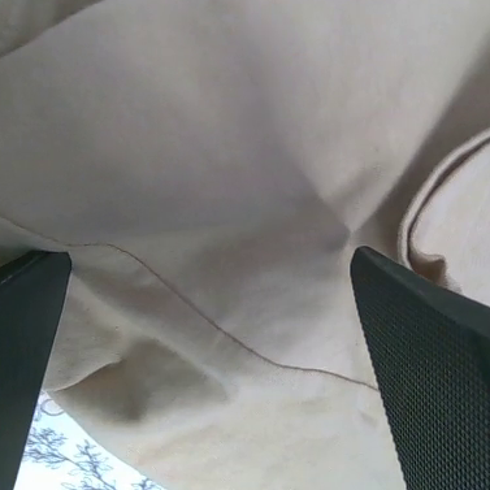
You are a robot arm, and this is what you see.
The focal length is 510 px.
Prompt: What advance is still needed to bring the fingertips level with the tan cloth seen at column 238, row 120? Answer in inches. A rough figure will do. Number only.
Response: 1

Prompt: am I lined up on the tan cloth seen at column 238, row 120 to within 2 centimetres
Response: No

